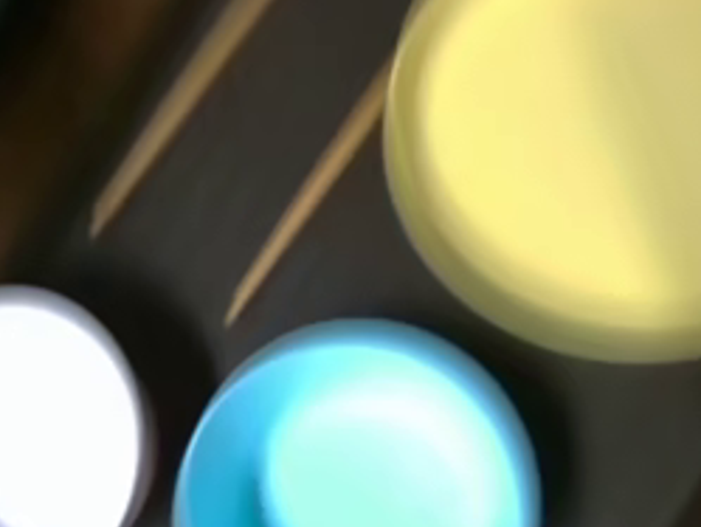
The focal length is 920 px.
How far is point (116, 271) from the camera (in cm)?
40.2
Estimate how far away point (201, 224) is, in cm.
39.5
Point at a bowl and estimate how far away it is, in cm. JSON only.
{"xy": [356, 494], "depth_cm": 35.2}
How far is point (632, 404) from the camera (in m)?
0.335
